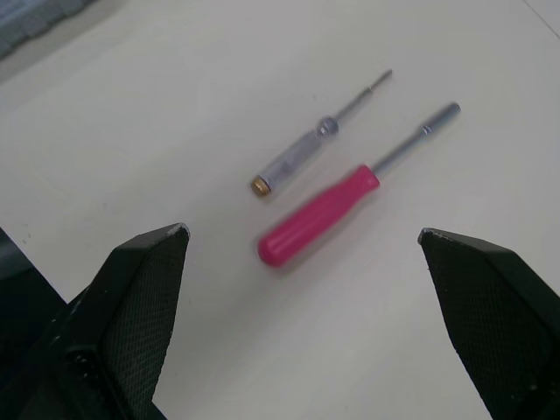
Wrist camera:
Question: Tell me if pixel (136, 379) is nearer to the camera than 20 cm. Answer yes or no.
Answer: yes

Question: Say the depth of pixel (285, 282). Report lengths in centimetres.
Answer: Roughly 21.5 cm from the viewpoint.

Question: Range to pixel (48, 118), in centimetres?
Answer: 20.9 cm or so.

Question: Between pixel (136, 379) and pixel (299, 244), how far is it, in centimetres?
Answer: approx 15.0 cm

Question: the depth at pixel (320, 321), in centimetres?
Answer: 21.4 cm.

